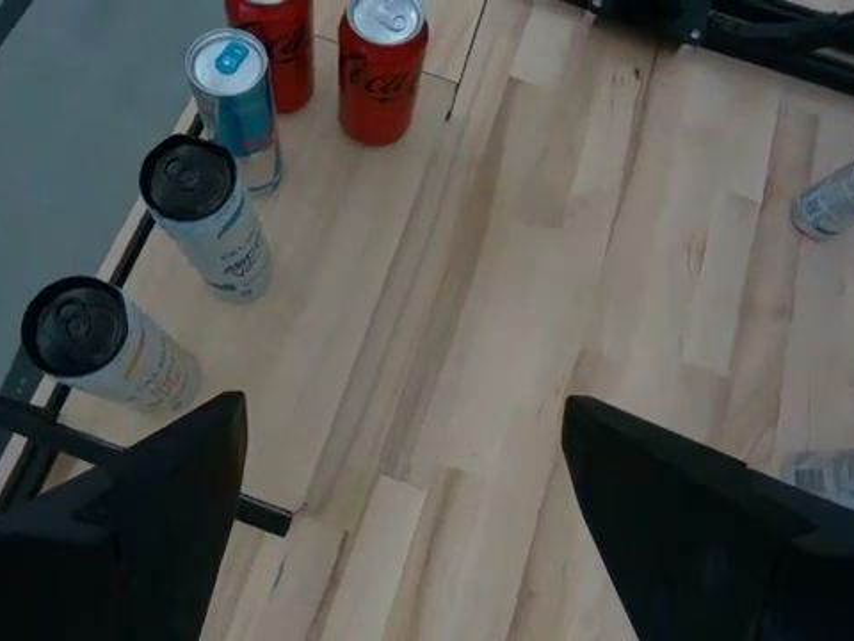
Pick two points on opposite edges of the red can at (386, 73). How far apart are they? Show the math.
True span ≈ 6.2 cm
Opposite edges: (338, 73), (420, 73)
Span in pixels = 420 − 338 = 82 px
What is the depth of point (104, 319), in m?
0.296
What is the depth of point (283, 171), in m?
0.497
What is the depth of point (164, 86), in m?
1.506
